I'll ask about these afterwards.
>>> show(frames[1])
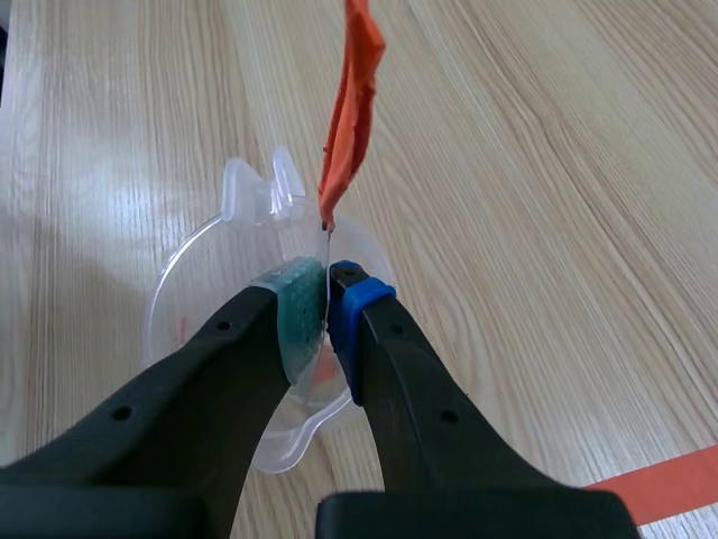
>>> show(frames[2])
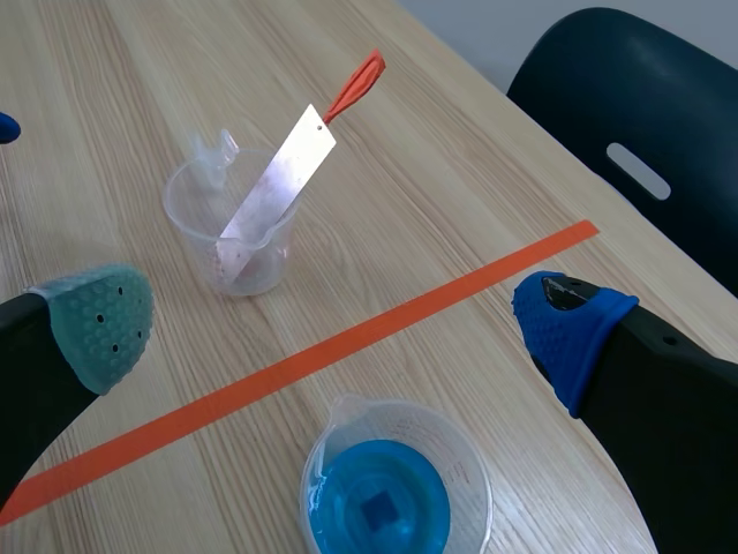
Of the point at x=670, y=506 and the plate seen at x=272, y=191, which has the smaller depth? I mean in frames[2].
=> the point at x=670, y=506
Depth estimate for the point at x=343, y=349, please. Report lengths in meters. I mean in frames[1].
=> Its depth is about 0.107 meters.
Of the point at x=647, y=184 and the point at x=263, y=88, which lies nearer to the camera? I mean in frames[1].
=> The point at x=647, y=184, I think.
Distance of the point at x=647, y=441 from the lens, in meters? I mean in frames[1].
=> 0.205 meters or so.
